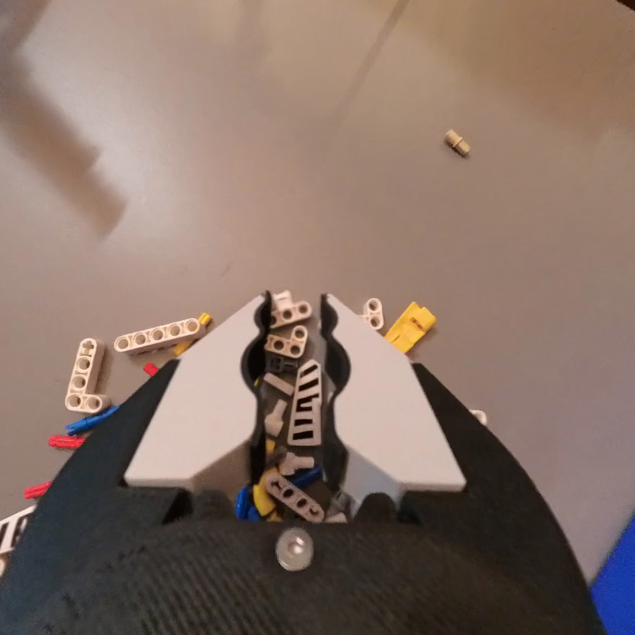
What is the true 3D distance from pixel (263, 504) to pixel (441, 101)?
0.233 m.

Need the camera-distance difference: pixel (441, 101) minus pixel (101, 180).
0.037 m.

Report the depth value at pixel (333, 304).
0.122 m.

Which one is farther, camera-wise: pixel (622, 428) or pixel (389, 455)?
Pixel (622, 428).

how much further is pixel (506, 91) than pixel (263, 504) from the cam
0.069 m.

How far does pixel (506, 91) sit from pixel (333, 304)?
0.185 m.

